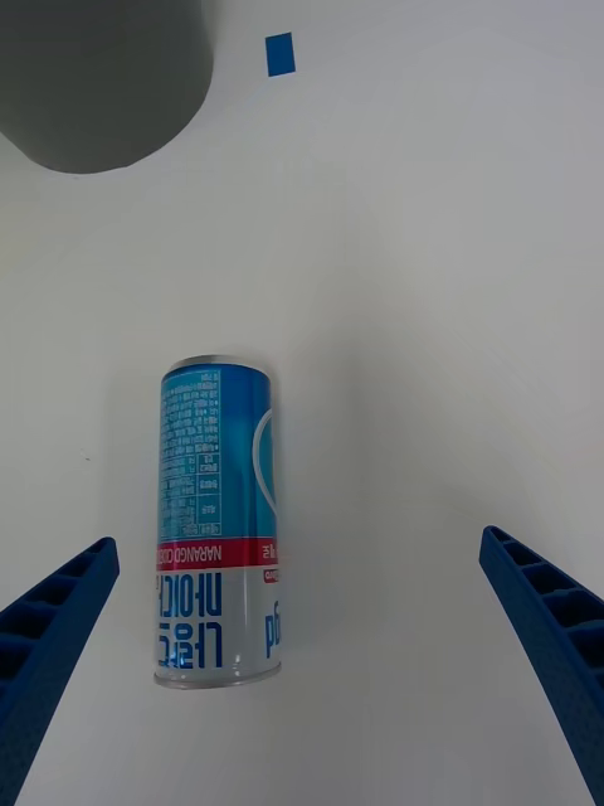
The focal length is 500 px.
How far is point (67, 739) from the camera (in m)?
0.228
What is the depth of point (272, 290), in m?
0.284
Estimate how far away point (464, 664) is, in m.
0.215
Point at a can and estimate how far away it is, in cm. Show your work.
Location: (217, 586)
Endpoints: (217, 357), (217, 686)
Span in the image = 686 - 357 = 329 px
Real span ≈ 13.1 cm
Distance from the camera = focal length × real span / span in the image = 500 × 13.1 / 329 = 19.9 cm
